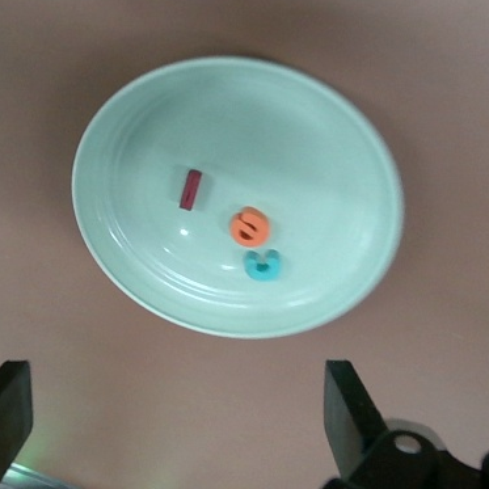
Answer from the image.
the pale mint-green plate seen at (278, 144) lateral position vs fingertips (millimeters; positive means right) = +50
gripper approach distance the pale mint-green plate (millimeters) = 143
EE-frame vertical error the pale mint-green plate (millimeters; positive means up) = +71
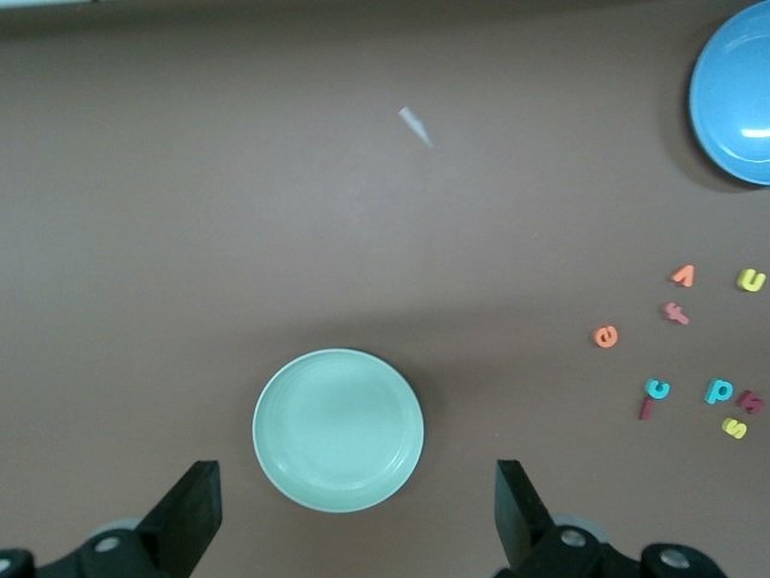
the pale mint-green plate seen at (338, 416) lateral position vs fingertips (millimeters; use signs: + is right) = -50
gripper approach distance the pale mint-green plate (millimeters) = 385
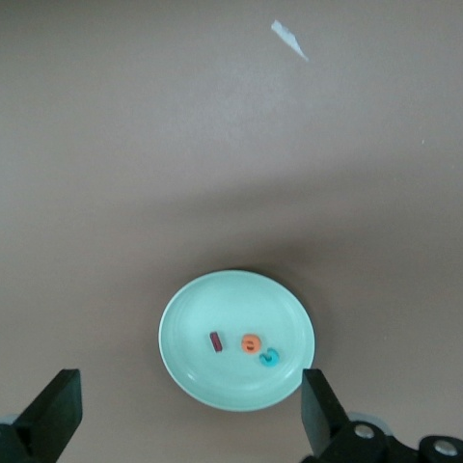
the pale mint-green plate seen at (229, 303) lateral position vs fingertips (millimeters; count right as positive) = +26
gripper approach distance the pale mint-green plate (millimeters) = 315
